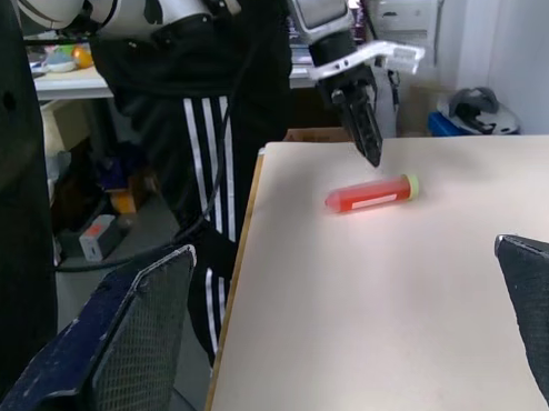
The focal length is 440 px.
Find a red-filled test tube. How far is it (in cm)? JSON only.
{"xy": [397, 189], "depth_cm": 51.5}
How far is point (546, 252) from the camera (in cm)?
8.4
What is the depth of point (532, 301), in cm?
8.9
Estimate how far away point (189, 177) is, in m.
0.854
